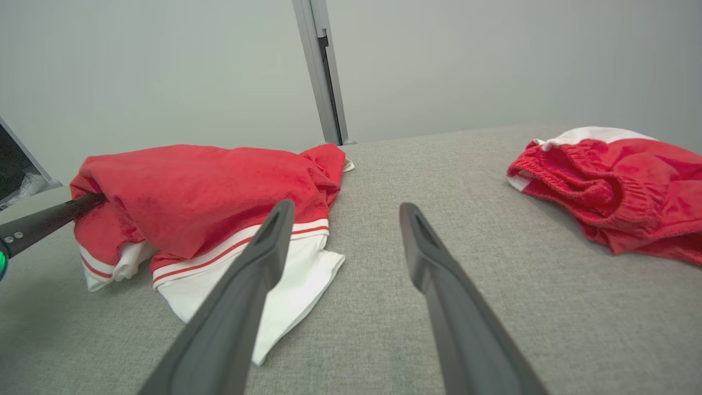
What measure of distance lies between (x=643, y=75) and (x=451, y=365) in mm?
845

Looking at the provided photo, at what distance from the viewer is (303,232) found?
21.9 cm

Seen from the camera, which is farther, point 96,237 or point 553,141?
point 553,141

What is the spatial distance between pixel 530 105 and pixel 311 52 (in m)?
0.52

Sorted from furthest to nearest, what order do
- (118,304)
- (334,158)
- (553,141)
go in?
(334,158) > (553,141) > (118,304)

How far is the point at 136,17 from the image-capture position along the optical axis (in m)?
0.58

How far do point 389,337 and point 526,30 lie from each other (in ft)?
2.14

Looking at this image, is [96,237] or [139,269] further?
[139,269]

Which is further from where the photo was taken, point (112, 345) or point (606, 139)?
point (606, 139)

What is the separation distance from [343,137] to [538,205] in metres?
0.54

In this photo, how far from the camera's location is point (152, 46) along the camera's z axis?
24.23 inches

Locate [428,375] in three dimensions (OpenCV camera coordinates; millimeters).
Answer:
(43, 100, 144)

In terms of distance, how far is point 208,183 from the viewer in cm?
20.7

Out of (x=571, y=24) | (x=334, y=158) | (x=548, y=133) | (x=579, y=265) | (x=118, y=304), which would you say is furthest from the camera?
(x=571, y=24)

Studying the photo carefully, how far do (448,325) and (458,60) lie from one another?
0.64 m

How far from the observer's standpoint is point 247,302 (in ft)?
0.22

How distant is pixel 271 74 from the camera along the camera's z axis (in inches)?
24.81

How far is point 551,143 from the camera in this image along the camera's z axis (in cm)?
24.0

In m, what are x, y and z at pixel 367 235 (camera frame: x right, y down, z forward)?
(0.015, 0.036, 0.232)

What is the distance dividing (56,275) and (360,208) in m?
0.31

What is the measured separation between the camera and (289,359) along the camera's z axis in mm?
161

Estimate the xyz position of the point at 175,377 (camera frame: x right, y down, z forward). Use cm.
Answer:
(-3.4, 3.6, 5.0)

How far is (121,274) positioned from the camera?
216 millimetres
